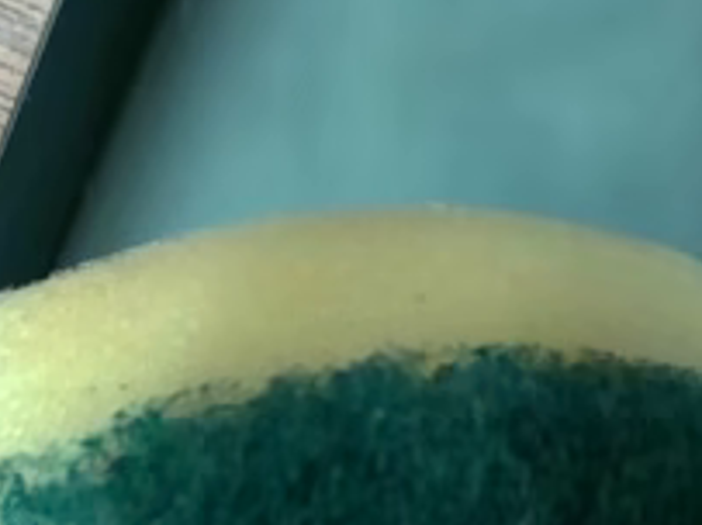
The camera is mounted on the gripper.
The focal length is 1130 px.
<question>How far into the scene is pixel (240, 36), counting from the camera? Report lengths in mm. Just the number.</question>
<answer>202</answer>
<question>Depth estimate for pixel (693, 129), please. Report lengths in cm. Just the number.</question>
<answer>20.5</answer>
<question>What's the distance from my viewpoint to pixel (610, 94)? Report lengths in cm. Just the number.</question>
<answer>20.4</answer>
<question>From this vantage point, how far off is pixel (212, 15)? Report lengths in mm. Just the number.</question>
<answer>201</answer>
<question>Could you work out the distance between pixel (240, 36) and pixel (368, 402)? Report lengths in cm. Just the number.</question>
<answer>14.3</answer>
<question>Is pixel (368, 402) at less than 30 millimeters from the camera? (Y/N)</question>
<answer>N</answer>
